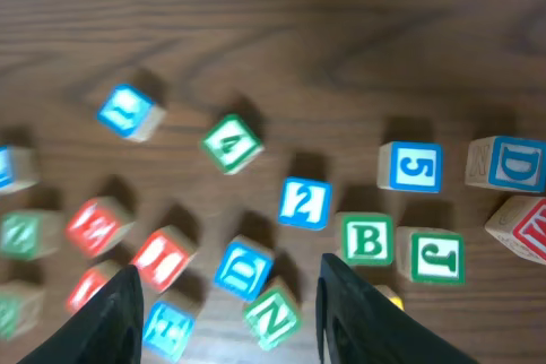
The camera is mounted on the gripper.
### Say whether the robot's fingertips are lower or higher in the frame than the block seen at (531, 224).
The robot's fingertips are lower in the frame.

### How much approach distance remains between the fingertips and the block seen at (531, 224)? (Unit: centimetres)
The block seen at (531, 224): 10.7 centimetres.

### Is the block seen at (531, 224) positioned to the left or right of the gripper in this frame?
From what I can see, right.

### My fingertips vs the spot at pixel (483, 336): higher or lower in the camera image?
The fingertips are higher in the camera image.

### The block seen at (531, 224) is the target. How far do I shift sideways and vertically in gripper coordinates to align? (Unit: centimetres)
Move 18.2 centimetres right and 5.2 centimetres down.

